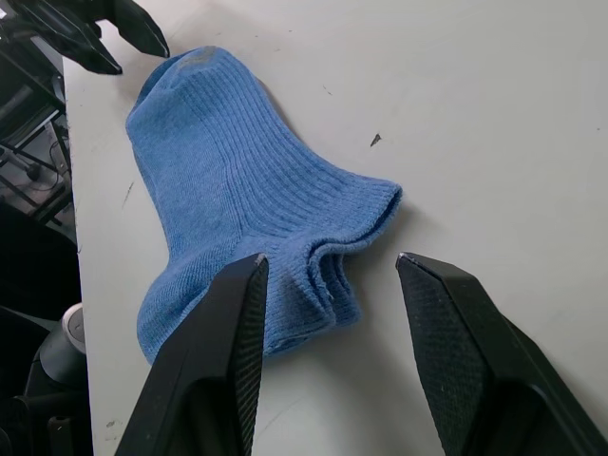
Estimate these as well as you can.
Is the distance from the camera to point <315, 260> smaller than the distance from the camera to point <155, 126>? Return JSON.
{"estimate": true}
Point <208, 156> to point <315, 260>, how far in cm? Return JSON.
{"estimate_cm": 10.2}
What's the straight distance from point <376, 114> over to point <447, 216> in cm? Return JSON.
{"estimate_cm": 6.1}
